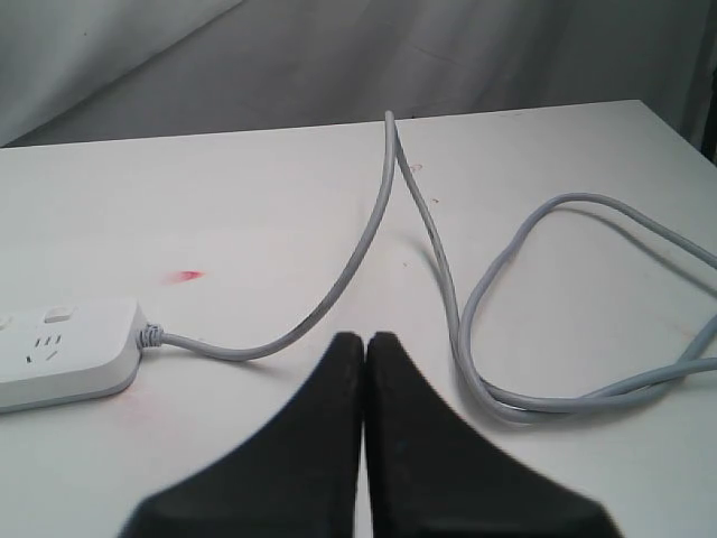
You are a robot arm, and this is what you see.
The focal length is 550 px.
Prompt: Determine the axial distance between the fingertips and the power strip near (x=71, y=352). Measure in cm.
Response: 19.7 cm

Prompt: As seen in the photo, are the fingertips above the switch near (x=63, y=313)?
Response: no

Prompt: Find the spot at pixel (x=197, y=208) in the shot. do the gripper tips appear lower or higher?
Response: lower

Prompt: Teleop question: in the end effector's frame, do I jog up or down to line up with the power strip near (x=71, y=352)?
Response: down

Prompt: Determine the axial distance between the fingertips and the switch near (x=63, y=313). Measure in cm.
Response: 23.3 cm

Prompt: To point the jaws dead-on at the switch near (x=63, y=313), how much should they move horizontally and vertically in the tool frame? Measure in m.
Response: 0.194 m left, 0.097 m down

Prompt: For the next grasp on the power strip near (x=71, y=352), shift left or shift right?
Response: left

